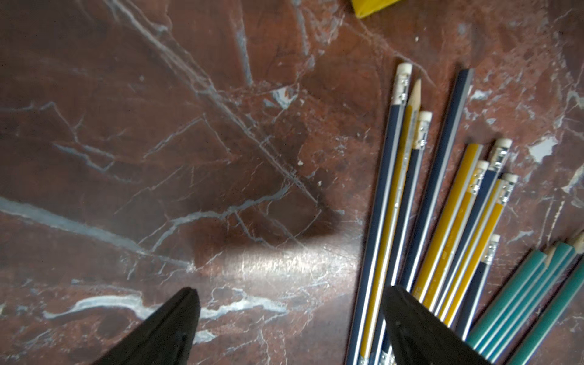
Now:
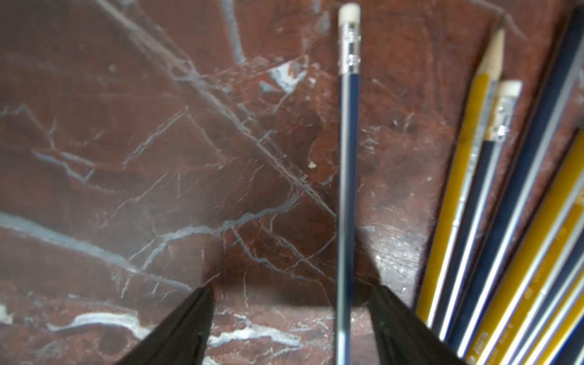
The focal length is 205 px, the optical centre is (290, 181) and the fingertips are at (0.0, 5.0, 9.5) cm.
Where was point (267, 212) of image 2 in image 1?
[264, 199]
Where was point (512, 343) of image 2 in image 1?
[436, 292]
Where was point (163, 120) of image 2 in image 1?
[183, 123]
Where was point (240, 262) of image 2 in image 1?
[240, 241]
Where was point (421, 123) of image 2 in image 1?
[375, 135]
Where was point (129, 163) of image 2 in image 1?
[149, 157]
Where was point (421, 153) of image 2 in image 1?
[375, 157]
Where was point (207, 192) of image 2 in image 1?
[216, 183]
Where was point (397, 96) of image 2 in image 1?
[359, 116]
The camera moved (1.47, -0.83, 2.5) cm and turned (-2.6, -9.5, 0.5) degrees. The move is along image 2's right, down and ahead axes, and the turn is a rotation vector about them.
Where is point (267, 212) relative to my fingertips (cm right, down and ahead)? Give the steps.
Match in image 1: (264, 199)
Lens distortion: small
Without the rotation = (264, 199) rotated by (2.6, 9.5, -0.5) degrees = (298, 190)
Disparity in x = 298 - 267 = 31 px
Pixels from centre = 298 - 290 = 8 px
Depth = (focal length * move right - pixels from centre * move ahead) / disparity = (205 * 1.47 - 8 * 2.5) / 31 = (301.35 - 20) / 31 = 281.35 / 31 = 9.1 cm
Right of the camera = (x - centre x) * depth / focal length = (267 - 290) * 9.1 / 205 = -1.0 cm
Down from the camera = (y - centre y) * depth / focal length = (212 - 181) * 9.1 / 205 = 1.4 cm
Offset = (right, down, depth) - fingertips = (-1.0, 1.4, 9.1) - (0.0, 5.0, 9.5) = (-1.0, -3.6, -0.4) cm
Would closing now pinch that exact spot? no
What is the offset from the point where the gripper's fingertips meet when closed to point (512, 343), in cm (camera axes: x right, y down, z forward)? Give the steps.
Match in image 1: (436, 292)
Lens distortion: small
Without the rotation = (436, 292) rotated by (2.6, 9.5, -0.5) degrees = (491, 294)
Disparity in y = 294 - 343 = -49 px
Pixels from centre = 294 - 181 = 113 px
Depth = (focal length * move down - pixels from centre * move ahead) / disparity = (205 * (-0.83) - 113 * 2.5) / (-49) = (-170.15 - 282.5) / (-49) = -452.65 / (-49) = 9.2 cm
Right of the camera: about 10.0 cm
Down from the camera: about 6.8 cm
Offset = (right, down, depth) - fingertips = (10.0, 6.8, 9.2) - (0.0, 5.0, 9.5) = (10.0, 1.8, -0.3) cm
Would closing now pinch that exact spot? no
